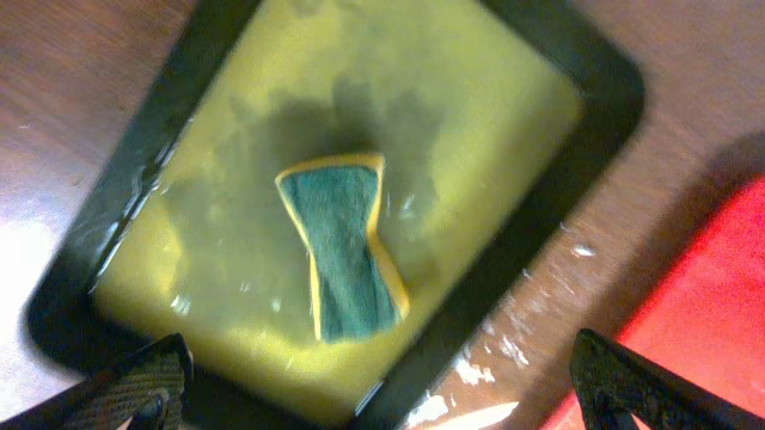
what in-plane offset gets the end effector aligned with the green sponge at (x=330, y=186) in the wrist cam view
24 mm to the left and 5 mm up in the tool frame.

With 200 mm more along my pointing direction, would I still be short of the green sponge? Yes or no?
No.

